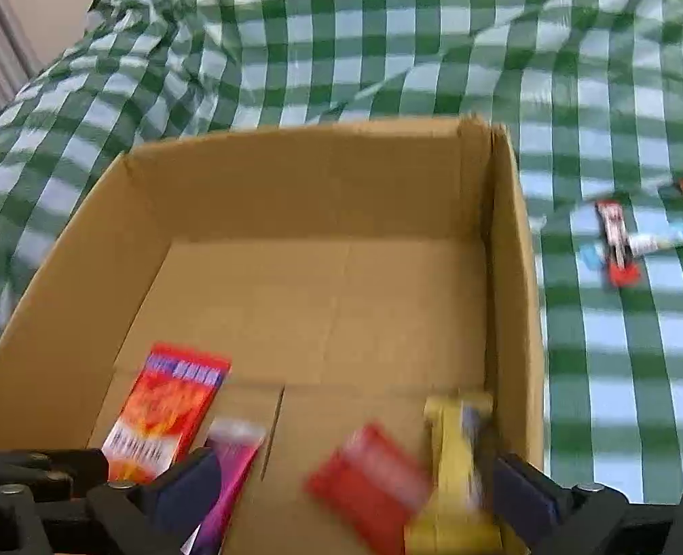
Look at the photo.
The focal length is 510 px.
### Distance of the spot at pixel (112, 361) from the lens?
about 34.4 cm

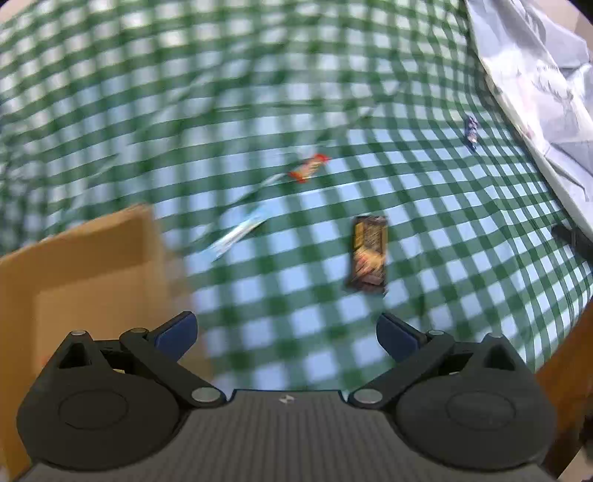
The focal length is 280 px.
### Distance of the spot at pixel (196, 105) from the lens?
about 37.0 cm

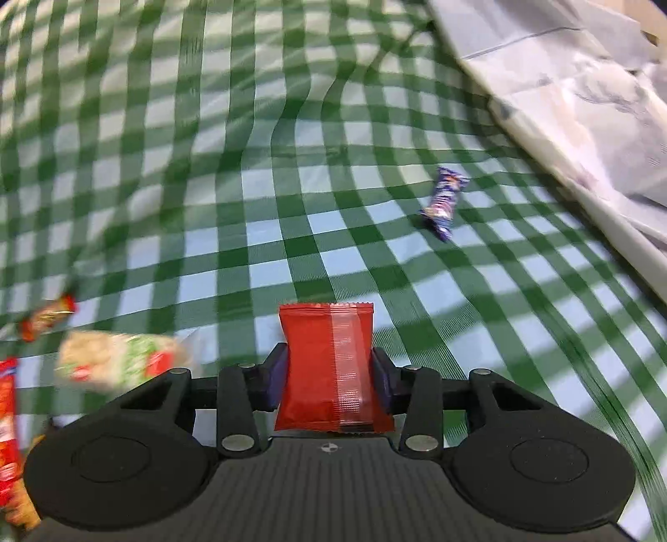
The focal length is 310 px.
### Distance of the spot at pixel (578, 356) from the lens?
about 17.2 cm

